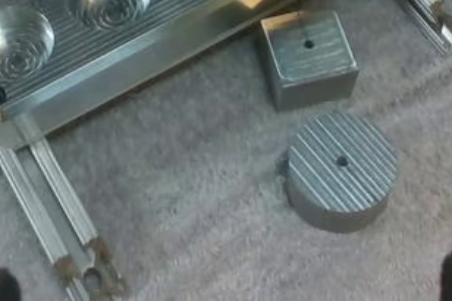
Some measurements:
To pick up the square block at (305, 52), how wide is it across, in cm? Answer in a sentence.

The real-world width of the square block at (305, 52) is close to 4.1 centimeters.

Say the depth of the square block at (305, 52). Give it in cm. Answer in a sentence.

The distance from the camera to the square block at (305, 52) comes out to 43.6 centimeters.

